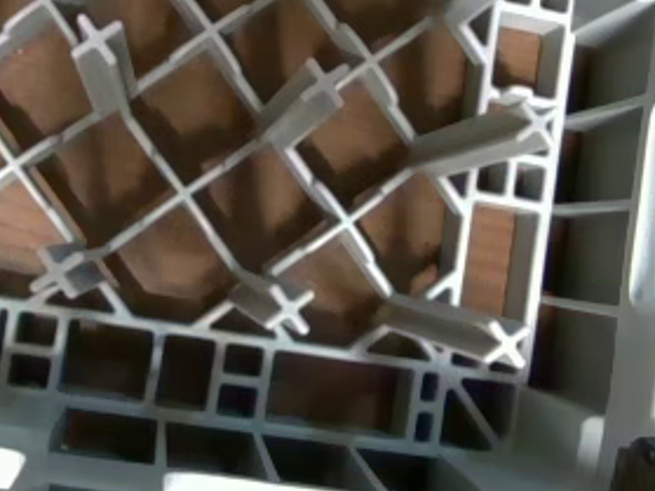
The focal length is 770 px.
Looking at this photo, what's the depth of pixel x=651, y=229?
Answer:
23.0cm.
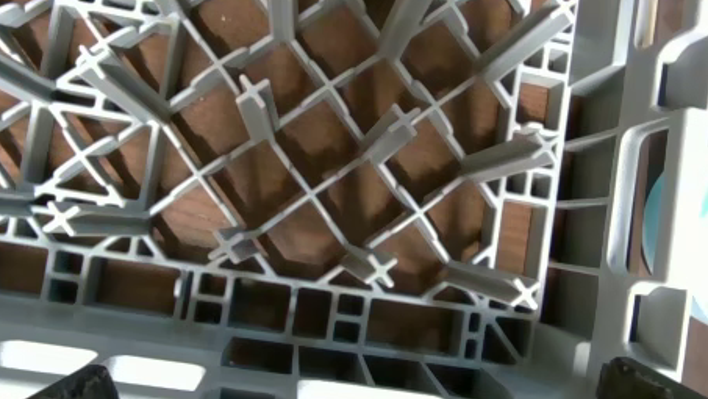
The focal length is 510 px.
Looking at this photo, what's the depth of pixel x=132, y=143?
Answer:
25.5cm.
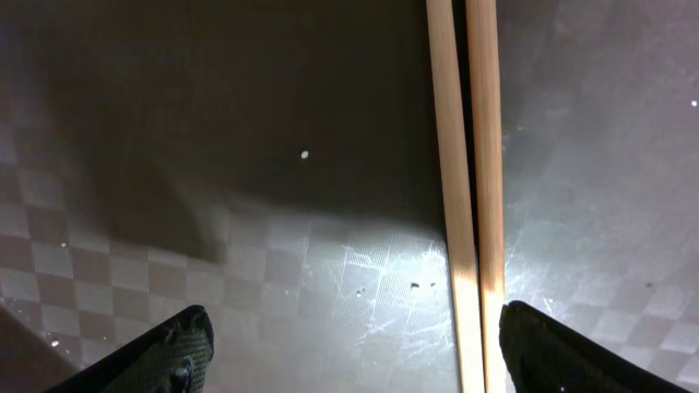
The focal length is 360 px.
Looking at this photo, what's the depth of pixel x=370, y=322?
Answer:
12.2cm.
